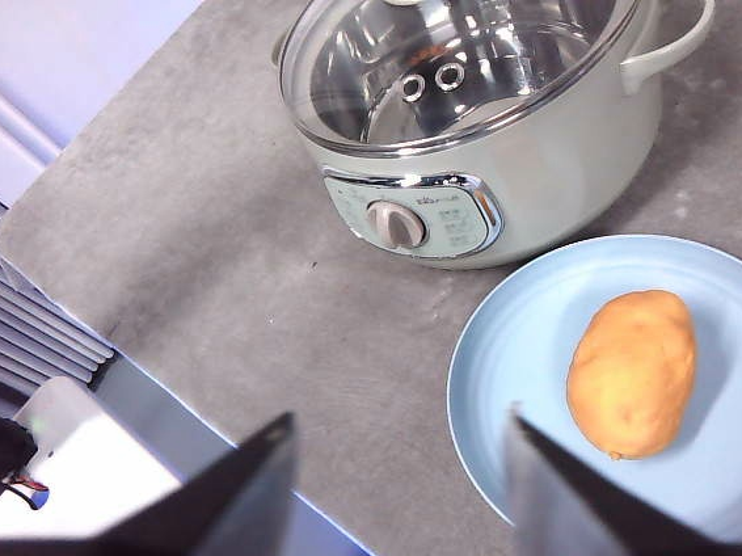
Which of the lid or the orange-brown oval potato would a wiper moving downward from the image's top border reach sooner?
the lid
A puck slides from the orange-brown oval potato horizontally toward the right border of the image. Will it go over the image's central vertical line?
no
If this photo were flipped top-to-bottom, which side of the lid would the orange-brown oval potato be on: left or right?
right
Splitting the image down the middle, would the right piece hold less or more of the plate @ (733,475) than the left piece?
more
